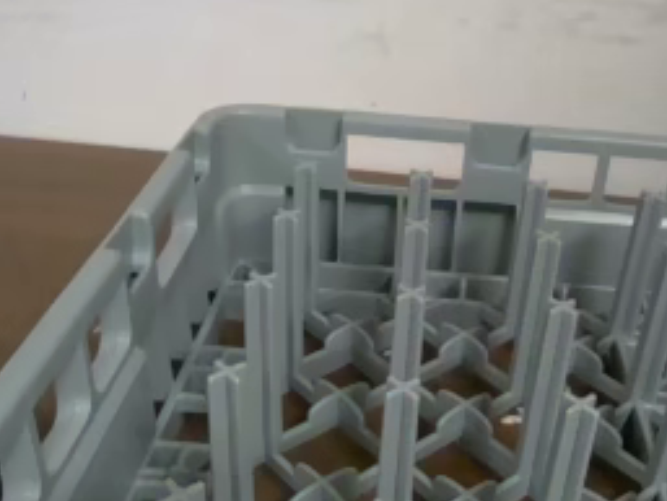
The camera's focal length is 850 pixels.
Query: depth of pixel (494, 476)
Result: 33.4 cm
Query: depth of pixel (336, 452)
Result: 34.3 cm
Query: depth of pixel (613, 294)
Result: 43.5 cm
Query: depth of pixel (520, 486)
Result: 31.9 cm
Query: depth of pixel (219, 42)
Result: 61.2 cm
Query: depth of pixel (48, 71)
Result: 64.4 cm
